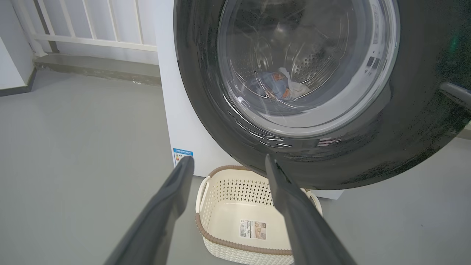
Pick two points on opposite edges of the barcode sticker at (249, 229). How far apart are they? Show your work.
Real span ≈ 7.4 cm
Opposite edges: (239, 228), (265, 231)
Span in pixels = sqrt((265 - 239)^2 + (231 - 228)^2) = 26 px
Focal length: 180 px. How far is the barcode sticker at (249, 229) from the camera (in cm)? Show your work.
Depth = focal length * real span / span in pixels = 180 * 7.4 / 26 = 51.2 cm
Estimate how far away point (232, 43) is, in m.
0.403
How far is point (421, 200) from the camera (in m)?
0.654
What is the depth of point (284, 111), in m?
0.467
